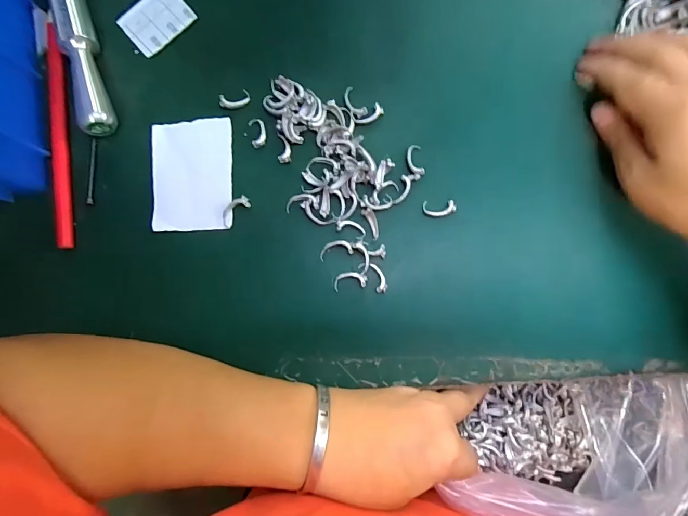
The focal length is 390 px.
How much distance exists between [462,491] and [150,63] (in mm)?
351

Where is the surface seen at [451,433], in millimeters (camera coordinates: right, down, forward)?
(62, 100, 225)

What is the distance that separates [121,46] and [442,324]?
289 mm

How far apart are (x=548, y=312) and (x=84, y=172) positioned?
1.052 feet

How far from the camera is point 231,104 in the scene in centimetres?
26.9

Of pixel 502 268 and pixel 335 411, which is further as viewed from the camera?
pixel 502 268

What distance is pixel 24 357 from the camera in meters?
0.20

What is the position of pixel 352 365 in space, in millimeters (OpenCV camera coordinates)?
(6, 70, 256)

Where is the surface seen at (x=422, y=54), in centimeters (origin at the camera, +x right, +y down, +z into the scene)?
(5.5, -14.2, 27.6)

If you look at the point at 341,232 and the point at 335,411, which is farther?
the point at 341,232

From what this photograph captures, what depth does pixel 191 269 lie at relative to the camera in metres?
0.26

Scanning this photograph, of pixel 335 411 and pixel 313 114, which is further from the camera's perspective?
pixel 313 114

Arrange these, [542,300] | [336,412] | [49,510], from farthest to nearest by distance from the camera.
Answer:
[542,300] > [336,412] > [49,510]

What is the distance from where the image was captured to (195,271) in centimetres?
26.2

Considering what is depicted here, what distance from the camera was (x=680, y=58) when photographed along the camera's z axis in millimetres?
222

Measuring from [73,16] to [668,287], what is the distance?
0.43m

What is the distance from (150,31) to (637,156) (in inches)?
12.83

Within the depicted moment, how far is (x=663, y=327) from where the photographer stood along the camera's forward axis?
0.832 feet

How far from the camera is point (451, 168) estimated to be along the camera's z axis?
0.865ft

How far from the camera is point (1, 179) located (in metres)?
0.23

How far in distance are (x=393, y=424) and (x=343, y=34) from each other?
259 mm

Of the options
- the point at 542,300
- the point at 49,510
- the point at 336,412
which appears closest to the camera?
the point at 49,510

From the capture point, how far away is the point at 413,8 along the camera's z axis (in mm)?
280
